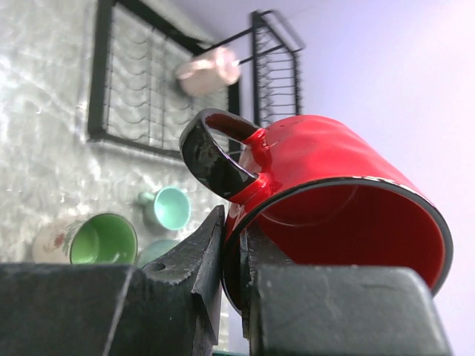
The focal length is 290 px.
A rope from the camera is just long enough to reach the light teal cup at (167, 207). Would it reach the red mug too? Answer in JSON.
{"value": "yes"}
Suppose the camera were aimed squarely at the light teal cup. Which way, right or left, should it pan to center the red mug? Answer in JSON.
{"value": "right"}
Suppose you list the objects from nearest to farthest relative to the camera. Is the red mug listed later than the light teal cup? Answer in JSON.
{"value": "no"}
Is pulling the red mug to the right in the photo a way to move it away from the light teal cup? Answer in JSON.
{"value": "yes"}
